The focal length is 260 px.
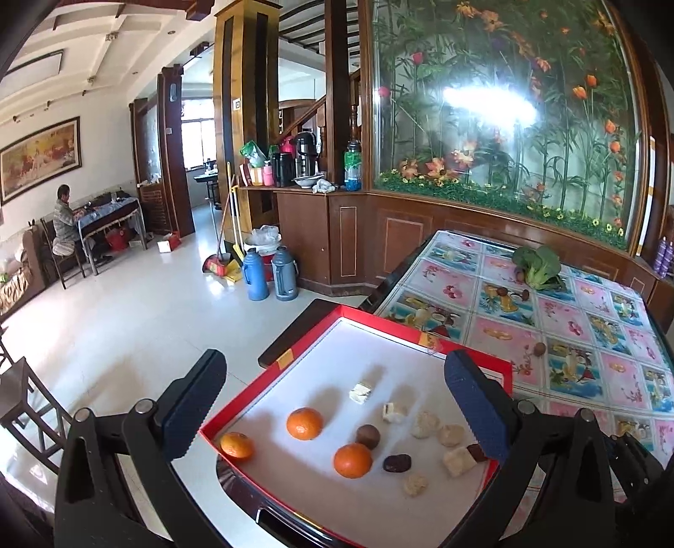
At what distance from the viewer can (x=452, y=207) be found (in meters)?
1.254

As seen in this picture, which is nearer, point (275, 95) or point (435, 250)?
point (435, 250)

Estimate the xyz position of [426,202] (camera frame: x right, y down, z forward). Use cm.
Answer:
(50.3, -41.5, 131.6)

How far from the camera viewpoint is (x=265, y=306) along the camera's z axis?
1.695m

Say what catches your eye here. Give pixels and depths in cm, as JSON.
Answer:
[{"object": "brown round fruit", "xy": [368, 436], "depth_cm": 20.0}]

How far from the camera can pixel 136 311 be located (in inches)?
62.47

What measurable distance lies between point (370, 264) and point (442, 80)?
4.117 feet

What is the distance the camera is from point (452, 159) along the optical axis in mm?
1205

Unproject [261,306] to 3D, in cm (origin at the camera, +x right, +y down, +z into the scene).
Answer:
(-49.2, 19.2, 169.5)

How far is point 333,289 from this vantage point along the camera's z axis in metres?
1.755

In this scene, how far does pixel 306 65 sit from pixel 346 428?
479.4cm

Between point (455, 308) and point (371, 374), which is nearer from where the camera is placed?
point (371, 374)

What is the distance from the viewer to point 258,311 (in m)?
1.643

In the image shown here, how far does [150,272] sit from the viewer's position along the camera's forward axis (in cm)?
216.4

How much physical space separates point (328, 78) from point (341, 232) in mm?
1014

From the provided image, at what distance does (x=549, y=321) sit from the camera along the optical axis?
0.367m

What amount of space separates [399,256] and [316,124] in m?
1.117

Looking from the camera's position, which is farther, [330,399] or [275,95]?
[275,95]
